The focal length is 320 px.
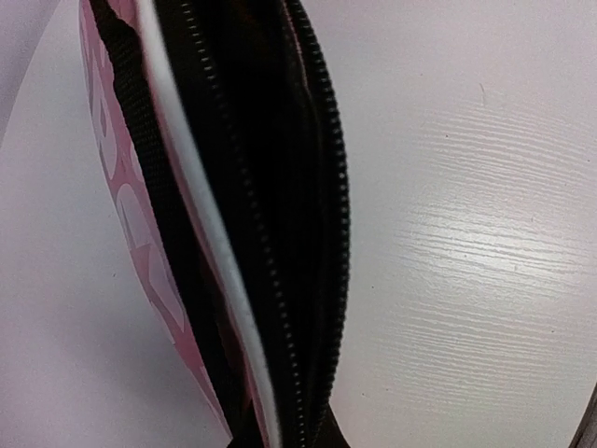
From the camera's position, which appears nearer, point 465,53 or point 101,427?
point 465,53

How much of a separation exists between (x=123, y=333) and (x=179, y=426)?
0.299 ft

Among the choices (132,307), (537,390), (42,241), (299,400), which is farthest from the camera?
(42,241)

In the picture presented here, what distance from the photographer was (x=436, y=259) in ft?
0.609

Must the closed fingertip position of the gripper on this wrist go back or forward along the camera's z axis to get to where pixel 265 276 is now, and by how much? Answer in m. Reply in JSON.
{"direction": "back", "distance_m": 0.034}

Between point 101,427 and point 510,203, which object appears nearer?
point 510,203

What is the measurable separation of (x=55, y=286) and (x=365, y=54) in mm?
351

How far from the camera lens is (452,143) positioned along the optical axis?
7.44 inches

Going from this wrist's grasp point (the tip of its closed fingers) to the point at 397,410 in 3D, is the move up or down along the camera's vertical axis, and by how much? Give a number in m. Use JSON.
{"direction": "down", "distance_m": 0.077}

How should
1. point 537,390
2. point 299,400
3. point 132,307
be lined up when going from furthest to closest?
point 132,307 > point 537,390 > point 299,400

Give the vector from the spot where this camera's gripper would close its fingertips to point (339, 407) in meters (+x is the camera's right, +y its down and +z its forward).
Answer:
(0.034, 0.076, 0.096)

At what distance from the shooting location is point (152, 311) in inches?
8.94

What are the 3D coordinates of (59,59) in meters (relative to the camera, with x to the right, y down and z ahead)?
(-0.293, -0.203, 0.295)

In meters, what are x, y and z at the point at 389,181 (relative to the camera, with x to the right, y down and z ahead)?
(0.064, -0.024, 0.197)

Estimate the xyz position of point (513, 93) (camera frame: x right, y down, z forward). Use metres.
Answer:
(0.164, -0.091, 0.180)

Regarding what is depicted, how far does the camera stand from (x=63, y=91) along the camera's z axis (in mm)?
283

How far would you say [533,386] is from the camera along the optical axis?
0.158 m

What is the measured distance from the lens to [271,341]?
0.197 ft

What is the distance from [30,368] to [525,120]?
0.549m

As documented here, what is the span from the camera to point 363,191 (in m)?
0.200

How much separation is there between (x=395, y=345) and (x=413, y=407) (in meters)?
0.049

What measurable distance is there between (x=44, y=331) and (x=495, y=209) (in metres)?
0.429

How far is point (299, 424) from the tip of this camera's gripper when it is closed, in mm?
30

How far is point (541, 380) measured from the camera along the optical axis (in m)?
0.157

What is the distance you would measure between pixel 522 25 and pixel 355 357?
292mm

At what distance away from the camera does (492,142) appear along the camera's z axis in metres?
0.182

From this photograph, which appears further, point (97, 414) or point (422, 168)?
point (97, 414)
